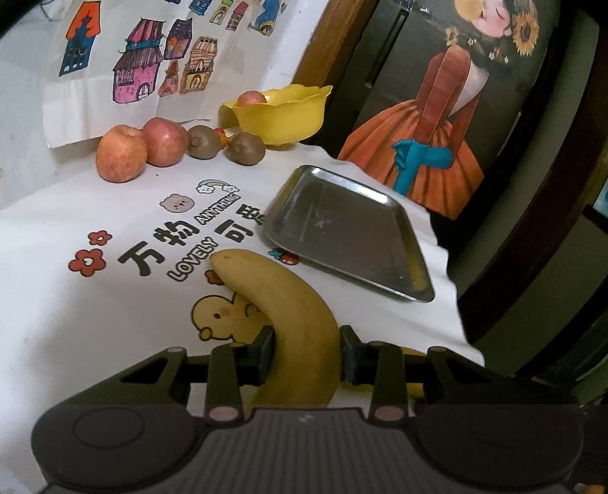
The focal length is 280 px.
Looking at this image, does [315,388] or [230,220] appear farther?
[230,220]

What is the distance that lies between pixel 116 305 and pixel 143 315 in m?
0.021

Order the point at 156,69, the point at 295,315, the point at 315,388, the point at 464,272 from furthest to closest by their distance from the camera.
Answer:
the point at 464,272 → the point at 156,69 → the point at 295,315 → the point at 315,388

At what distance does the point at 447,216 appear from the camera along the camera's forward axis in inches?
42.08

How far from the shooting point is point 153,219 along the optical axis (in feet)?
0.755

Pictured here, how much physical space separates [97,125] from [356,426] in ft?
1.132

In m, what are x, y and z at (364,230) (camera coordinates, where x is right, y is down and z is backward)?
(0.081, -0.046, -0.383)

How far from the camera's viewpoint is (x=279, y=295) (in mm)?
153

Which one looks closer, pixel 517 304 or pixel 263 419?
pixel 263 419

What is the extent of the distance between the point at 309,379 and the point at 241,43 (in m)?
0.556

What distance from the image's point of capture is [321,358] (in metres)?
0.125

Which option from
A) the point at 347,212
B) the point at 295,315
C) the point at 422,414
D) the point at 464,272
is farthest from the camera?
the point at 464,272

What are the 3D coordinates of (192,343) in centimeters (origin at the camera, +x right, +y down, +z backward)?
(-7.0, 4.9, -15.9)

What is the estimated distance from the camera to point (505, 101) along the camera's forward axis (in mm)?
744

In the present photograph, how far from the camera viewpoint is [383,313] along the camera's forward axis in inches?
10.16

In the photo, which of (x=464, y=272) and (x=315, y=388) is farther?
(x=464, y=272)

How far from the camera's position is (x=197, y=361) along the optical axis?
0.088 metres

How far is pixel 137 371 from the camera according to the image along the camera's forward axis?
0.244ft

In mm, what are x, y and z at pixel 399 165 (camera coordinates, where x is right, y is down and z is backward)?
(337, -356, -933)

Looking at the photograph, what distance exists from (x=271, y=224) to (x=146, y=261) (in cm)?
13.0

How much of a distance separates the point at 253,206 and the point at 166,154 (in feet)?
0.425

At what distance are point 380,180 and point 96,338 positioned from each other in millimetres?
995

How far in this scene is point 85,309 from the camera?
137 mm
